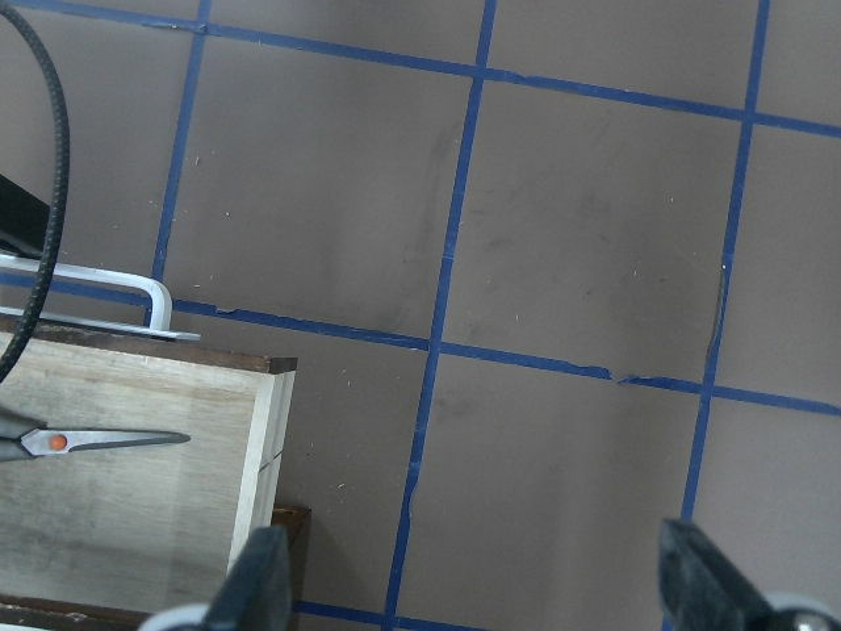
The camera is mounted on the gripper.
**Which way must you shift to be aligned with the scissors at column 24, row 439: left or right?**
Left.

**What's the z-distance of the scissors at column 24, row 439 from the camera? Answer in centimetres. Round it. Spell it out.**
Thirty-seven centimetres.

